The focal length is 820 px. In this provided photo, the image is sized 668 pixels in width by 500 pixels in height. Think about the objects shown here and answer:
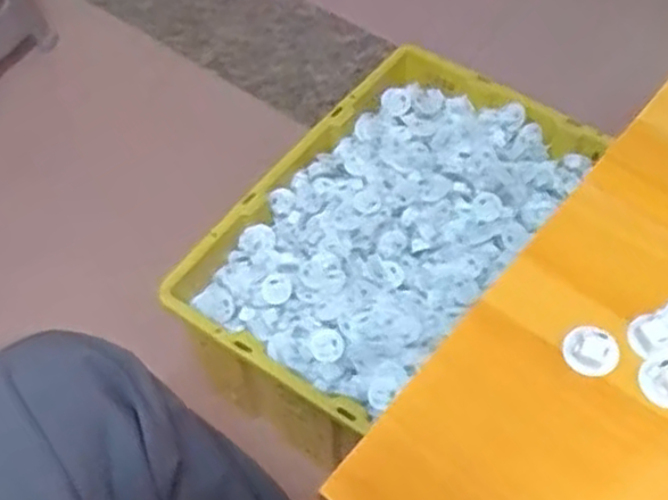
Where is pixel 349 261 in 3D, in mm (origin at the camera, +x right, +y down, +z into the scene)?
(17, 13, 877)

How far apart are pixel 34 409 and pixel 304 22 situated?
41.76 inches

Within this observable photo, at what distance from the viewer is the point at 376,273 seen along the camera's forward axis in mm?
867

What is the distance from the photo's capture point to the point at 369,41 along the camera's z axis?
1.405 meters

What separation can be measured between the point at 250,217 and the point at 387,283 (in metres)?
0.168

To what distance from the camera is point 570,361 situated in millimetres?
505

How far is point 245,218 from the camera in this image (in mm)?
895

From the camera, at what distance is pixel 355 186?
0.940 meters

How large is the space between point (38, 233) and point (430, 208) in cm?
82.9

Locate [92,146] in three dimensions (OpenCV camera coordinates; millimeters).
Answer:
(-410, -176, 1389)

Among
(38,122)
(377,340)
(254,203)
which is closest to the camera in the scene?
(377,340)

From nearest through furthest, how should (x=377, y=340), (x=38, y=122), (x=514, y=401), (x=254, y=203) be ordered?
(x=514, y=401), (x=377, y=340), (x=254, y=203), (x=38, y=122)

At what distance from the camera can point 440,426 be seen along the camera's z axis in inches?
18.70

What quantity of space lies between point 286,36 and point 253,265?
66.6 cm

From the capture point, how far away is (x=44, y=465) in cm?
49.4

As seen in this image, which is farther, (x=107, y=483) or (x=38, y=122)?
(x=38, y=122)

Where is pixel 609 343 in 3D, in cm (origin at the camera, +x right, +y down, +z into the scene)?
(16.7, 5.7, 49.8)

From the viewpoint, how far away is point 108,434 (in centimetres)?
51.8

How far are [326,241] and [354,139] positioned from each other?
0.149 m

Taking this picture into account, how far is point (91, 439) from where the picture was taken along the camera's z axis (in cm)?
51.4

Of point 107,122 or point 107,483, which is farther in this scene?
point 107,122

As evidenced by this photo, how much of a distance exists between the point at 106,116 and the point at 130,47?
0.129 metres
